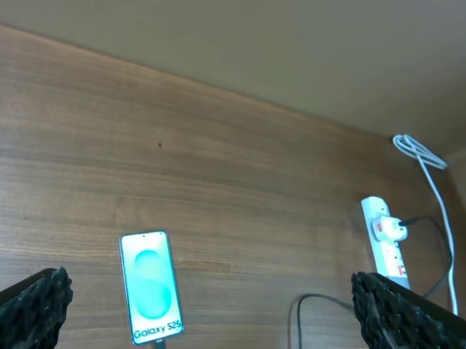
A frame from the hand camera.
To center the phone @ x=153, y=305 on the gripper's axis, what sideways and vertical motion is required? The gripper should go 8.5 centimeters left and 27.7 centimeters down.
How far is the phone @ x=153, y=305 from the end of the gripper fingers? It's 37.3 centimeters.
